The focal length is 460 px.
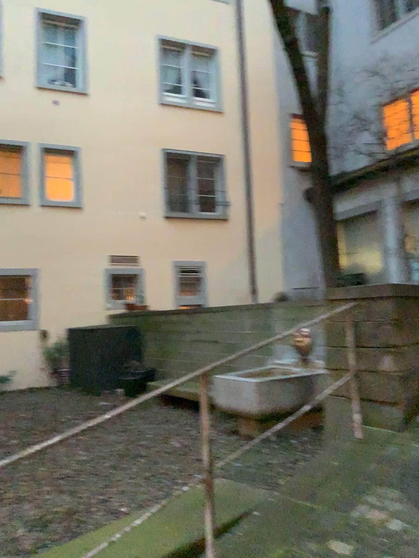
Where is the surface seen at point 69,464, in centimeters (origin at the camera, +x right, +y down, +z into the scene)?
(-127, 175, 423)

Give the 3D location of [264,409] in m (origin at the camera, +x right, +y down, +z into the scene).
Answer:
(0.55, 1.35, 4.57)

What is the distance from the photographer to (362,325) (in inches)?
119

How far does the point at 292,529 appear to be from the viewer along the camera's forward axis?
1981 mm

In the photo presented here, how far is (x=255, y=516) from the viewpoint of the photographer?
2.19 m

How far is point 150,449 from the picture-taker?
4.53 metres

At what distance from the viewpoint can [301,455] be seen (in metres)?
3.84

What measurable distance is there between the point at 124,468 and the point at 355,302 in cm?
249

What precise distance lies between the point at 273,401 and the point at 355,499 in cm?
245

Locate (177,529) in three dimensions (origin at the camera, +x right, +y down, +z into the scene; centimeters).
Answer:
(-16, 131, 235)

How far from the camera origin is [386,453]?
8.18 ft

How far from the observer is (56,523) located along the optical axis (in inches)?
124

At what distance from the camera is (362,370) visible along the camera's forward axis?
117 inches

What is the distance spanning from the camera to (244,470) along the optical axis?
11.5 feet
